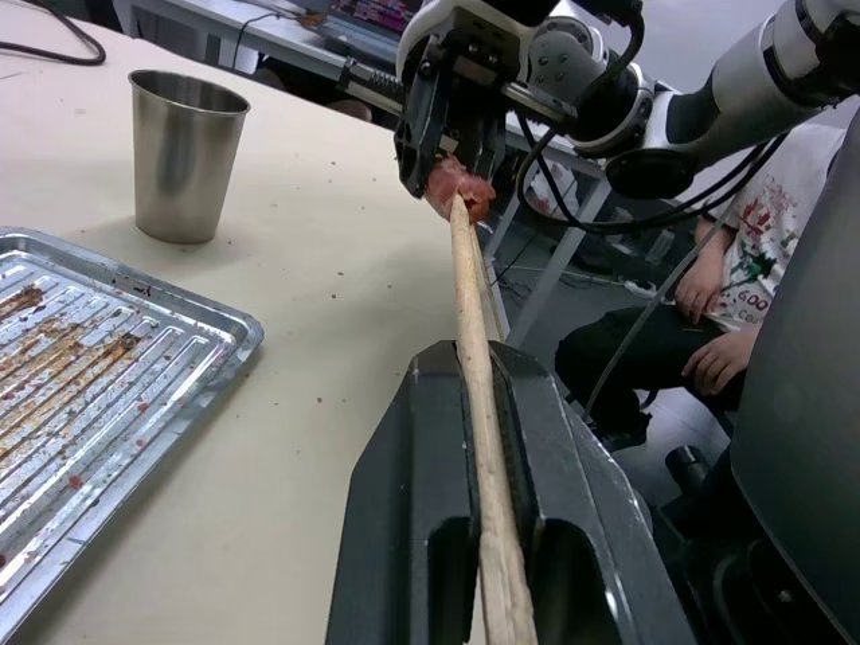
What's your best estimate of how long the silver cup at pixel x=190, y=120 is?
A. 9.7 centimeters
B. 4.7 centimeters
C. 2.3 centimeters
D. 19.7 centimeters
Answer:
A
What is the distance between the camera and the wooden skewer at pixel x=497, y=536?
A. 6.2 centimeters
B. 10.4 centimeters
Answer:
A
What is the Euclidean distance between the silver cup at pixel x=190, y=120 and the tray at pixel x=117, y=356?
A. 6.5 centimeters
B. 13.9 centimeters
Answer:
B
